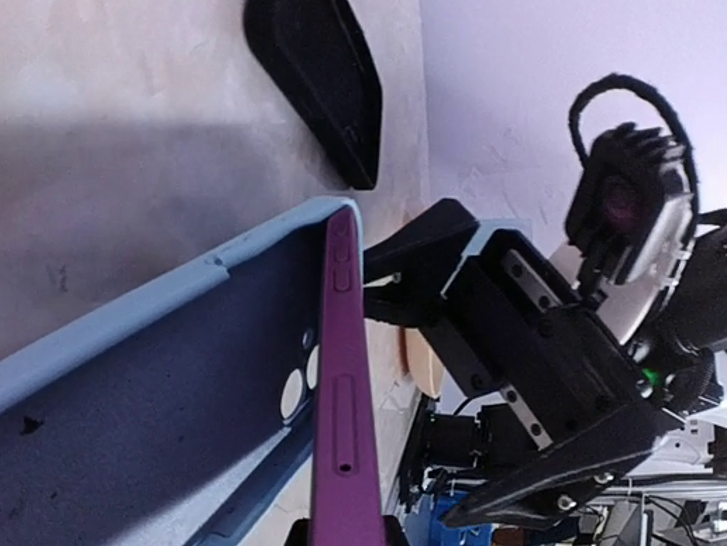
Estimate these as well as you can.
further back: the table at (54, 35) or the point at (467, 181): the point at (467, 181)
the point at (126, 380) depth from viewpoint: 9.3cm
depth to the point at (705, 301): 20.6cm
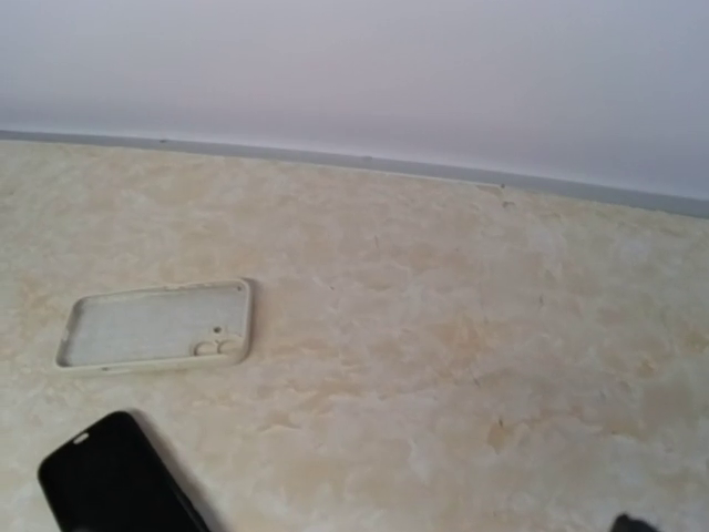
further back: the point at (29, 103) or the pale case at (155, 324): the point at (29, 103)
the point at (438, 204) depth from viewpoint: 48.3cm
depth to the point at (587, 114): 45.9cm
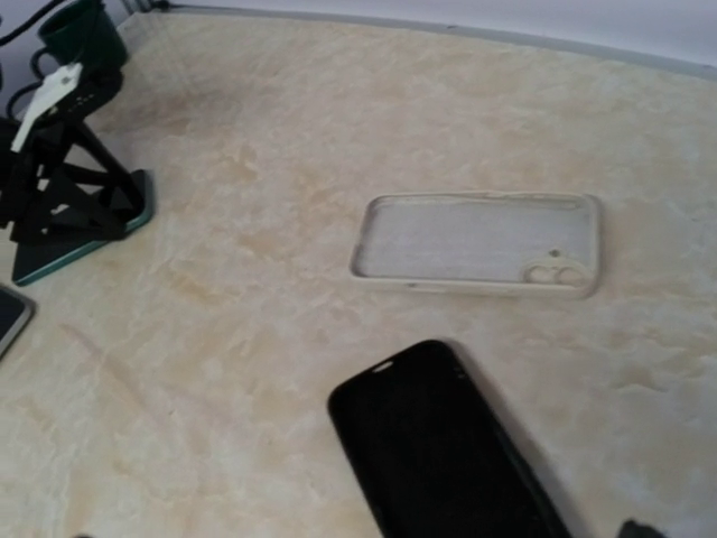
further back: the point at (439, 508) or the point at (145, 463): the point at (145, 463)
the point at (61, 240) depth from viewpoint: 42.4cm
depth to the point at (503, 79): 44.5cm
